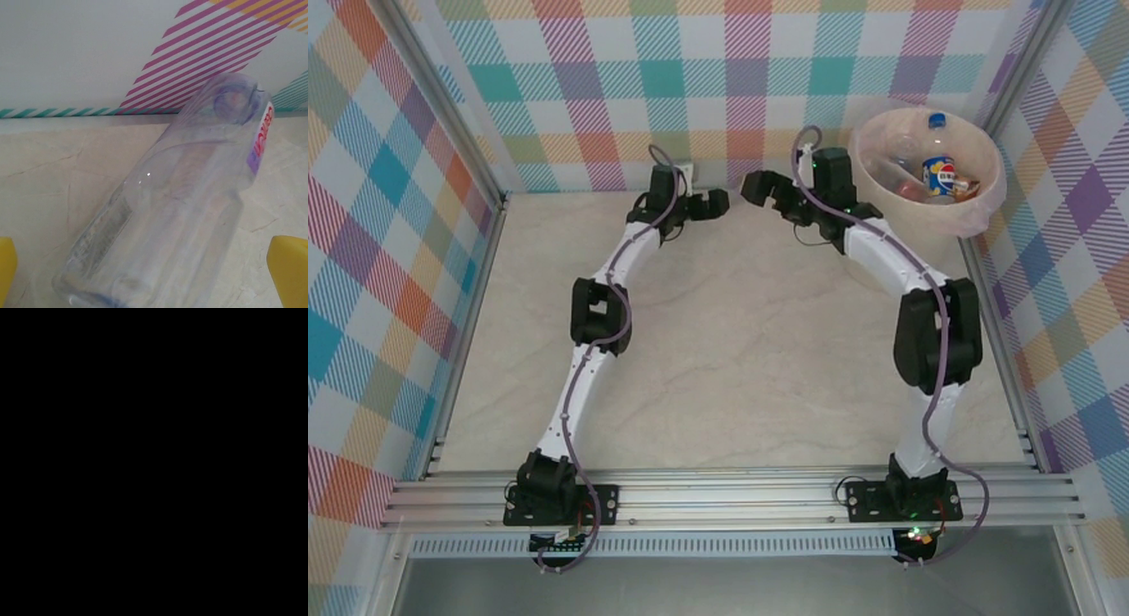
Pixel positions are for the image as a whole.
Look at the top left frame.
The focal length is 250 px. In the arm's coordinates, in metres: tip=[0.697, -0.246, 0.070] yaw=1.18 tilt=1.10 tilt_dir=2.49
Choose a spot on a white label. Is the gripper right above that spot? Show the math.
White label: at (261, 134)
Spot straight below the gripper: (106, 265)
Gap right in the picture ≈ 0.063 m
Gap up in the picture ≈ 0.060 m
Picture right, in the arm's axes = (cos(yaw), sin(yaw)) = (cos(1.18), sin(1.18)) = (0.381, 0.925)
Picture up, in the arm's axes = (-sin(yaw), cos(yaw)) = (-0.925, 0.381)
Move = gap right × picture right + gap up × picture up = 0.063 × (0.381, 0.925) + 0.060 × (-0.925, 0.381) = (-0.031, 0.081) m
New position = tip + move = (0.697, -0.246) + (-0.031, 0.081) = (0.666, -0.165) m
Length of the move = √((-0.031)² + 0.081²) = 0.087 m
Lined up (within 0.02 m)? 0.087 ≥ 0.02, so no
